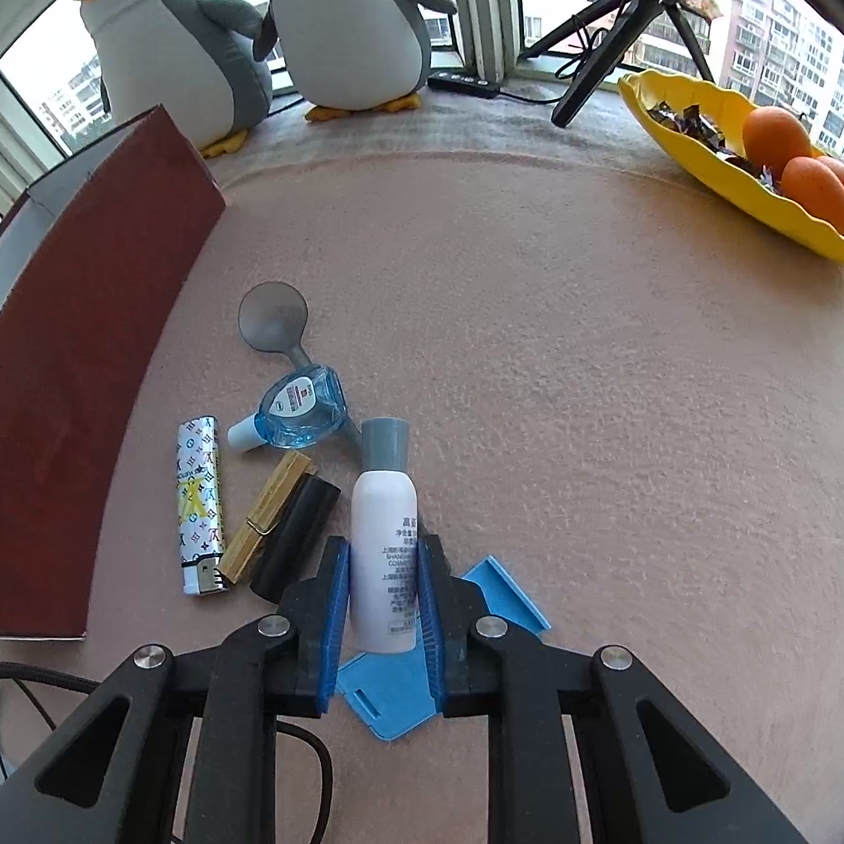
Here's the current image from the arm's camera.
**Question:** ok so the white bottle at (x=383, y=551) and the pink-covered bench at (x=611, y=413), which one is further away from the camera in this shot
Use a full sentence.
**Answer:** Of the white bottle at (x=383, y=551) and the pink-covered bench at (x=611, y=413), the one farther from the camera is the pink-covered bench.

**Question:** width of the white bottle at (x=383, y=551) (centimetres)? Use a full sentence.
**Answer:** The width across the white bottle at (x=383, y=551) works out to 1.9cm.

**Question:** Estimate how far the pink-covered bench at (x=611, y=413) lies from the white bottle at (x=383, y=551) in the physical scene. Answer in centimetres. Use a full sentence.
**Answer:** The white bottle at (x=383, y=551) and the pink-covered bench at (x=611, y=413) sit about 11.4cm from each other.

